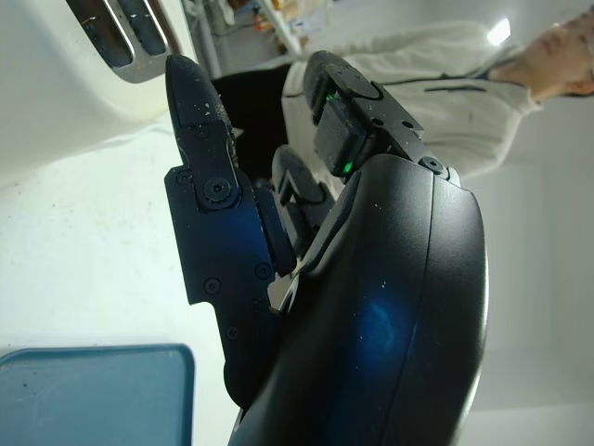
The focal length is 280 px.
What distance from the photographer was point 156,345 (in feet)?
1.041

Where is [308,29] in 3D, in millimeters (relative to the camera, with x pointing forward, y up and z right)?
(1806, 1227, 137)

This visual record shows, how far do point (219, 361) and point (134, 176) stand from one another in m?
0.292

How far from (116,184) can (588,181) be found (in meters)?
3.236

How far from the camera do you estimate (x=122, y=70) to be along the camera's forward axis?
14.1 centimetres

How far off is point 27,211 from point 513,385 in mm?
3709

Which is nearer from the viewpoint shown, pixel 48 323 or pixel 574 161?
pixel 48 323

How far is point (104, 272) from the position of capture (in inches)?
11.23

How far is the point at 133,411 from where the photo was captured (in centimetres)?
27.2

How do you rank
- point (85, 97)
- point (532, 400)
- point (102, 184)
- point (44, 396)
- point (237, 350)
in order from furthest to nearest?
point (532, 400) > point (102, 184) > point (44, 396) > point (85, 97) > point (237, 350)

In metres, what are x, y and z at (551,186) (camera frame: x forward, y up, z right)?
(2.370, 0.276, 2.289)

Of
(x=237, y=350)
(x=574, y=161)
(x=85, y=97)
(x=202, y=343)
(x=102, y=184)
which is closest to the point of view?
(x=237, y=350)

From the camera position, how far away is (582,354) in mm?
2401

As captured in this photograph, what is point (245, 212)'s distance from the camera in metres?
0.074

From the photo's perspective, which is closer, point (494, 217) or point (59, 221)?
point (59, 221)

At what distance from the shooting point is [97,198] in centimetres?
29.8

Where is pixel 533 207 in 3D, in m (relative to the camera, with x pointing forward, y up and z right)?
(2.426, 0.092, 2.164)

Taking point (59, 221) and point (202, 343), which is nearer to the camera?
point (59, 221)

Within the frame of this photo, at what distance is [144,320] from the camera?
1.037 feet

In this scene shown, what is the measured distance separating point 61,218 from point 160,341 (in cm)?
17.2

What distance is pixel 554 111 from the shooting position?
2.282 m

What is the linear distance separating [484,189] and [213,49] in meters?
2.714
